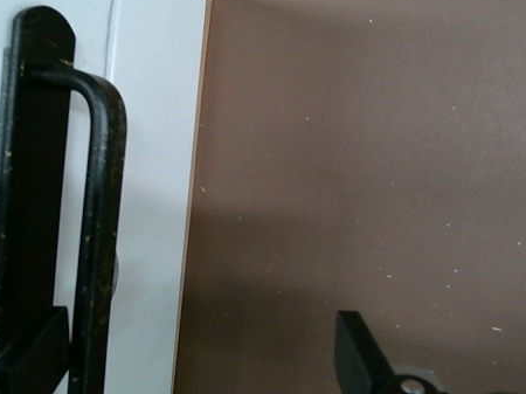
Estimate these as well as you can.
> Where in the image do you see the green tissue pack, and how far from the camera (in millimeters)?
Not found.
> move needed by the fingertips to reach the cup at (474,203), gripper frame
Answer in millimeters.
Not visible.
